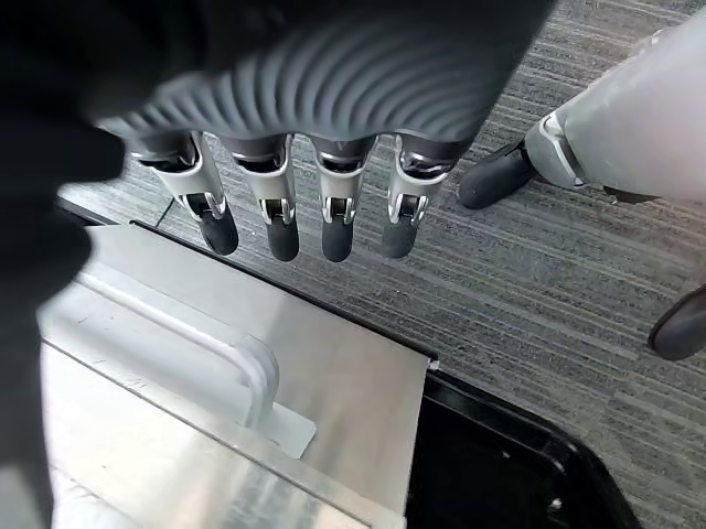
Which one's further back, point (466, 351) or point (543, 241)?
Answer: point (466, 351)
I need to know if point (562, 351) is closer than 130 cm to the camera.
Answer: yes
Point (556, 358) is how far from the camera?
Answer: 62.3 cm
Range to point (678, 330)?
Answer: 54.6 cm
I need to know if point (489, 316) is closer than 100 cm to the camera.
Answer: yes
Can you estimate how far point (556, 358) is from point (543, 241)?
Answer: 21.2 cm
Point (541, 184): less than 80 cm from camera?
Answer: yes
What's the length of the vector from point (562, 351) to point (466, 351)?
Answer: 15.8 cm
